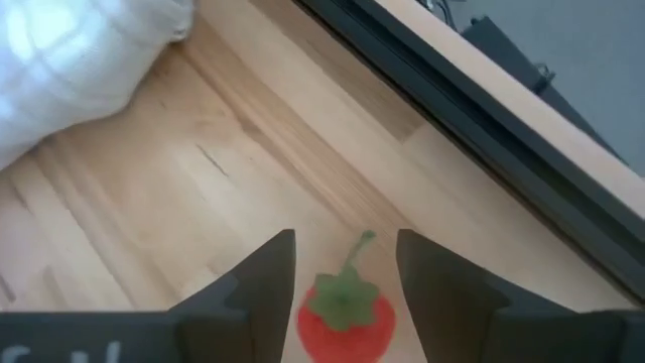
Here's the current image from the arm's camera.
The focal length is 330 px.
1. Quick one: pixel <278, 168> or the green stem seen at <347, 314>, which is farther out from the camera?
Pixel <278, 168>.
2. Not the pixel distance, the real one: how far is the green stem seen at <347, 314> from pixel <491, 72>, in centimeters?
12 cm.
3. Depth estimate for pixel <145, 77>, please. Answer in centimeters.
20 cm.
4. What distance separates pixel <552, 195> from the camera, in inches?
5 in.
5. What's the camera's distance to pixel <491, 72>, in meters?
0.15 m.
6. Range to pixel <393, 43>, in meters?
0.15 m.
